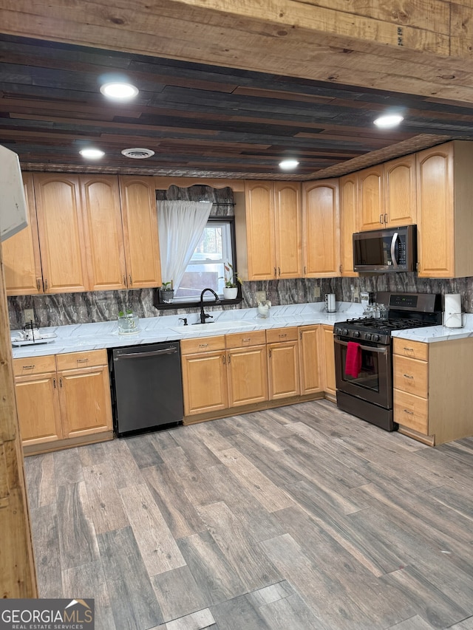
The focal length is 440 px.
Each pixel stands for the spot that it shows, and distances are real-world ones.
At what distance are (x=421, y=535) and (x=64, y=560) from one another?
1891mm

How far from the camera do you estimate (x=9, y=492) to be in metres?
0.89

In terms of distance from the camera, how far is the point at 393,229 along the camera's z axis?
384 centimetres

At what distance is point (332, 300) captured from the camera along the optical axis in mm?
5016

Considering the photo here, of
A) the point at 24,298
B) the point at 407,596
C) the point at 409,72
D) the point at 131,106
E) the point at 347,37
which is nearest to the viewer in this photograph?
the point at 347,37

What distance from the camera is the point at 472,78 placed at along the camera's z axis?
1573 millimetres

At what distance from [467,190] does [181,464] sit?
3047 millimetres

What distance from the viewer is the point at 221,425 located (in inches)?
162

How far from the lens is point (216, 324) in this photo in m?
4.55

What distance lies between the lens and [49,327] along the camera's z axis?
407cm

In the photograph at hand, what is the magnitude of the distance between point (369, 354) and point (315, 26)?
9.90ft

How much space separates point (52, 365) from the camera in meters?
3.58

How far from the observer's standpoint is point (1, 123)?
8.18ft

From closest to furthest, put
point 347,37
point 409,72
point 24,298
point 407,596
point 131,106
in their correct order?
point 347,37, point 409,72, point 407,596, point 131,106, point 24,298

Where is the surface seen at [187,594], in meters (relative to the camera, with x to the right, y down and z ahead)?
(-0.22, 1.28, 2.01)

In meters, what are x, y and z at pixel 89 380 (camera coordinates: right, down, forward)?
(-1.25, 0.56, 3.73)

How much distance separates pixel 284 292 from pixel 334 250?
0.76m

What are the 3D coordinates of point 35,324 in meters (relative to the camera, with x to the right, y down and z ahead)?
(-1.81, 0.09, 3.97)

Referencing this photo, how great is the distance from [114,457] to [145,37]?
10.2 ft

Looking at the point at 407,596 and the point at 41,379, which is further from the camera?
the point at 41,379

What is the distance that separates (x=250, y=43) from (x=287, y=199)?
3.45 metres
